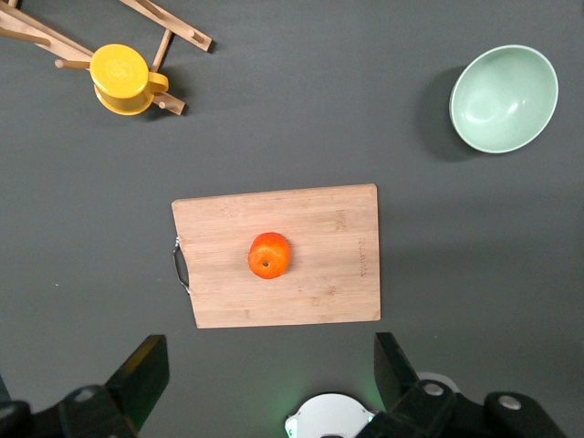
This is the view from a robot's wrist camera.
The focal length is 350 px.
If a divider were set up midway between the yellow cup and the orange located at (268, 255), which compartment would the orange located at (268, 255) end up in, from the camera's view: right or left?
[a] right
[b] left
[a]
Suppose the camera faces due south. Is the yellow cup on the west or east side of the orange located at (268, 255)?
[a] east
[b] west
[a]
